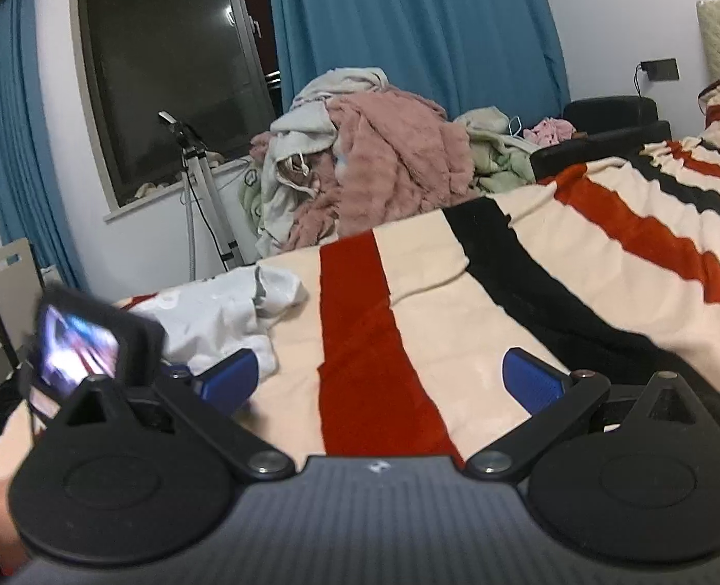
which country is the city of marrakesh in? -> morocco
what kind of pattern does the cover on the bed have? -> wide stripes
Compute the depth of the striped fleece bedspread at (x=478, y=313) in camera coordinates. -> 38.3cm
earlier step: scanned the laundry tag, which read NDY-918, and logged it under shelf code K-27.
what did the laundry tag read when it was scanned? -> NDY-918
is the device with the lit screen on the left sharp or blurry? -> pretty blurry
dist the striped fleece bedspread at (x=478, y=313) to point (x=401, y=139)? -> 83.4cm
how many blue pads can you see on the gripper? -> there are two blue pads.
depth of point (x=300, y=84) -> 141.7cm
